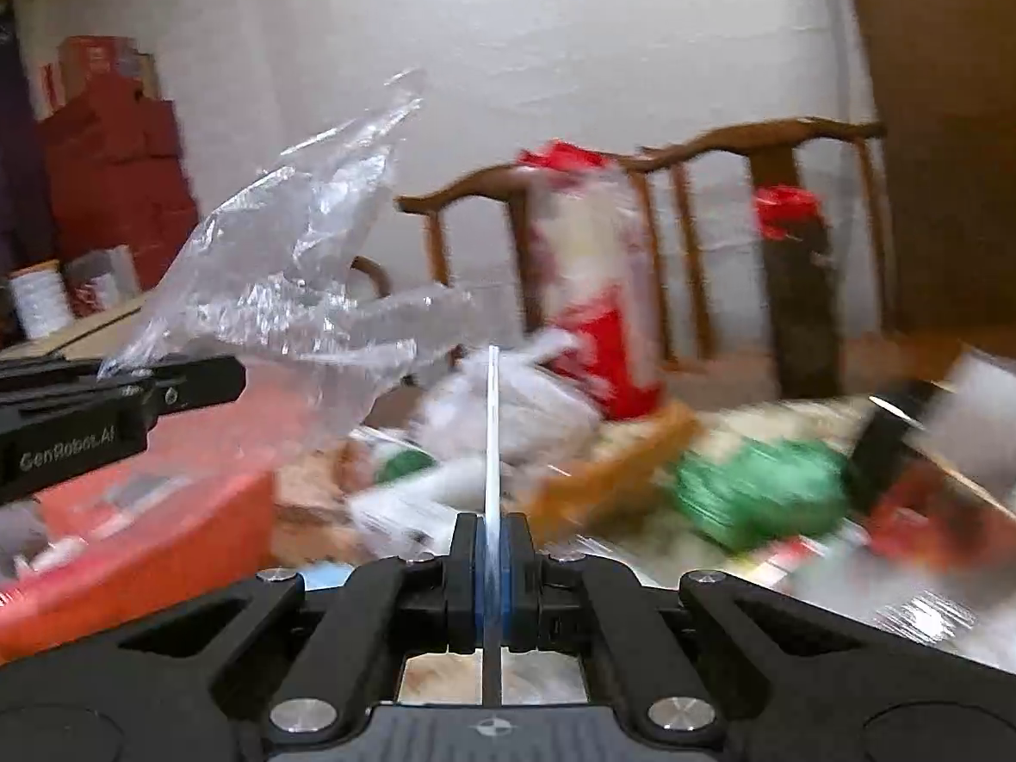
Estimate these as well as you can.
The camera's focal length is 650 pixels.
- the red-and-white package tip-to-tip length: 231 millimeters
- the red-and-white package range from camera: 516 millimeters
